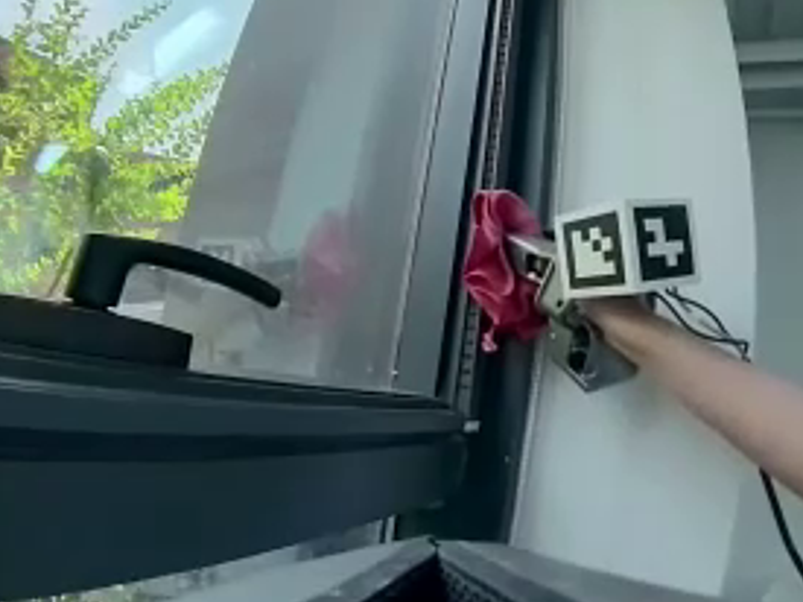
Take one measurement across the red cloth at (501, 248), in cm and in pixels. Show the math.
Physical span: about 14.3 cm
Endpoints: (498, 190), (507, 333)
Span in pixels = sqrt((507 - 498)^2 + (333 - 190)^2) = 143 px
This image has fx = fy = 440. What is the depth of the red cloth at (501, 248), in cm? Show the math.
Distance from the camera = focal length * physical span / span in pixels = 440 * 14.3 / 143 = 44.0 cm
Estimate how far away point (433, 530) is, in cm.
46.8
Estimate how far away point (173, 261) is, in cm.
21.8
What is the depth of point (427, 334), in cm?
46.2
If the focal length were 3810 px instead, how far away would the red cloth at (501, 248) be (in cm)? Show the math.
Distance from the camera = focal length * physical span / span in pixels = 3810 * 14.3 / 143 = 381.0 cm
